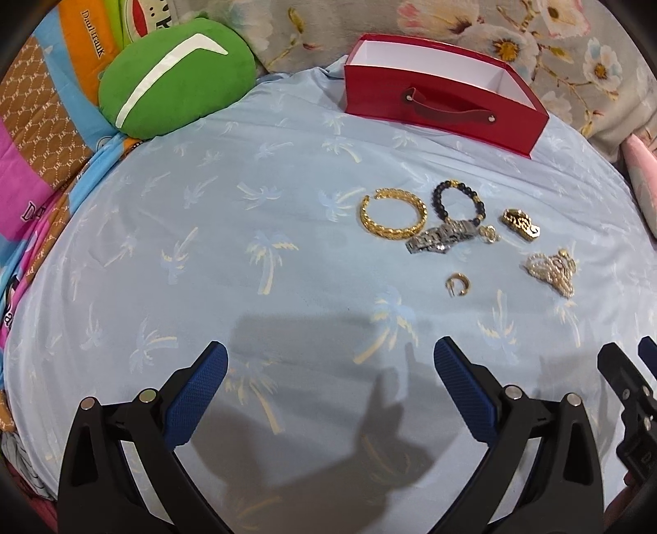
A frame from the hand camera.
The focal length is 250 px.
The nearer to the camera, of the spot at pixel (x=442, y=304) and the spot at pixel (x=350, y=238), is the spot at pixel (x=442, y=304).
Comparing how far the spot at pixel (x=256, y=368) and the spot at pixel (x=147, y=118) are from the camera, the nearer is the spot at pixel (x=256, y=368).
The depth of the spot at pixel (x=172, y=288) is 17.5 cm.
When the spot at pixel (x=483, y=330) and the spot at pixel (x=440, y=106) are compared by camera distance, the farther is the spot at pixel (x=440, y=106).
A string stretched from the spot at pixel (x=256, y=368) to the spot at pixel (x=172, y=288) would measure 9.9 cm.
